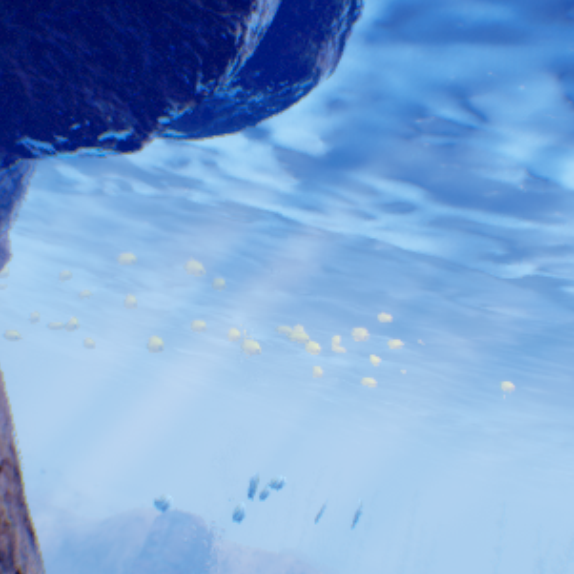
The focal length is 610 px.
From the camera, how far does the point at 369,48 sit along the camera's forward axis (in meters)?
10.5

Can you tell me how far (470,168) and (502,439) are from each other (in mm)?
36147

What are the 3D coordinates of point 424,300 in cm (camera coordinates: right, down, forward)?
(466, 56, 2095)

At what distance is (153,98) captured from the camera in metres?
4.67

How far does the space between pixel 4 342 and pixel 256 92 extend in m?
56.2

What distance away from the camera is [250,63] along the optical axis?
18.5ft

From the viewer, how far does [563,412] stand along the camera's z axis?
31.0 m

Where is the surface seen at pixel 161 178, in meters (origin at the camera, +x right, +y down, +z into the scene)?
(-3.53, -2.93, 17.44)

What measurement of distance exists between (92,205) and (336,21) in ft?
55.4

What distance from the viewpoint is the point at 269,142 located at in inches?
554

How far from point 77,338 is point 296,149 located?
45049 mm

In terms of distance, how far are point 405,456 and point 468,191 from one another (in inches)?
2747

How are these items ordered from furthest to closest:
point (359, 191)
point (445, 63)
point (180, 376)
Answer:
1. point (180, 376)
2. point (359, 191)
3. point (445, 63)

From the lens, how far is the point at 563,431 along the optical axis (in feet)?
117

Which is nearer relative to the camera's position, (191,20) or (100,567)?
(191,20)

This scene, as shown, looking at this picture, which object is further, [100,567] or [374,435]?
[374,435]

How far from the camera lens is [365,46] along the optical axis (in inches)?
414

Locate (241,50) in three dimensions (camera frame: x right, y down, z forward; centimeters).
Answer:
(-34, -170, 470)

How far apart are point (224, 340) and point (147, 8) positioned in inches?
1308

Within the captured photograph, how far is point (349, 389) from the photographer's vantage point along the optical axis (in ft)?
136

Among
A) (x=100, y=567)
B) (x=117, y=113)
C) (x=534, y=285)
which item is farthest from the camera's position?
(x=100, y=567)

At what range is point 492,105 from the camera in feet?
36.1

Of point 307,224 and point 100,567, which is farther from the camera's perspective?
point 100,567
